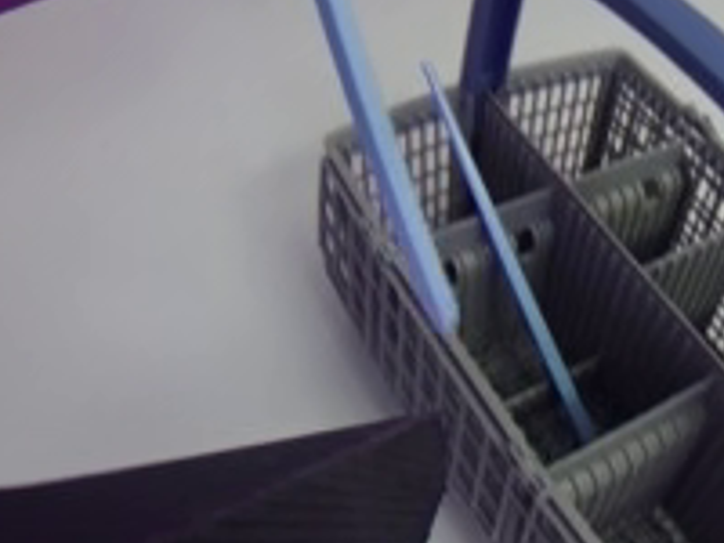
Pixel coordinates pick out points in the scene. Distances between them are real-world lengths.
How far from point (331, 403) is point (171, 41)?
1.027ft

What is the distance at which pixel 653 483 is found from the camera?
0.287 m

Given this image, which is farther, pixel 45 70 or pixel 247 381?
pixel 45 70

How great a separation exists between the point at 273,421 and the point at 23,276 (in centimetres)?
17.7

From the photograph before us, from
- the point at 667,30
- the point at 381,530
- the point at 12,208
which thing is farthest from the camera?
the point at 12,208

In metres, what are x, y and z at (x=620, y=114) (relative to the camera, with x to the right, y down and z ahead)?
(0.120, -0.074, 0.367)

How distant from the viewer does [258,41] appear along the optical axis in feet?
1.849

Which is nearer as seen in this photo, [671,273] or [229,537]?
[229,537]

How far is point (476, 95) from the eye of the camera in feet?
1.110

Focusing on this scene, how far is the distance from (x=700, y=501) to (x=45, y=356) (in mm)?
323

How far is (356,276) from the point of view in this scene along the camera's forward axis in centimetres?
34.5

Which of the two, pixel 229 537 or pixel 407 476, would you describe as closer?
pixel 229 537

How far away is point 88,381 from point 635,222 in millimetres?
277

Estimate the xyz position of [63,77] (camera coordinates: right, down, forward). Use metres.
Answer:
(-0.220, -0.128, 0.551)

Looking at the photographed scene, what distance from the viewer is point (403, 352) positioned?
32.1 centimetres

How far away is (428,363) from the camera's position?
0.960 feet

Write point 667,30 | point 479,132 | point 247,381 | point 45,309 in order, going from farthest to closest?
point 45,309 → point 247,381 → point 479,132 → point 667,30

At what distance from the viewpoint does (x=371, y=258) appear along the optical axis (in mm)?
315

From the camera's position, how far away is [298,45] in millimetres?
559

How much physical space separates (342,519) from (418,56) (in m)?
0.493

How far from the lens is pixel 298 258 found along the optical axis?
441 mm

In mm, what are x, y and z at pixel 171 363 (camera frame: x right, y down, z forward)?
(-97, 45, 405)

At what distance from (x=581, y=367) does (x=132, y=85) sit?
1.194 ft
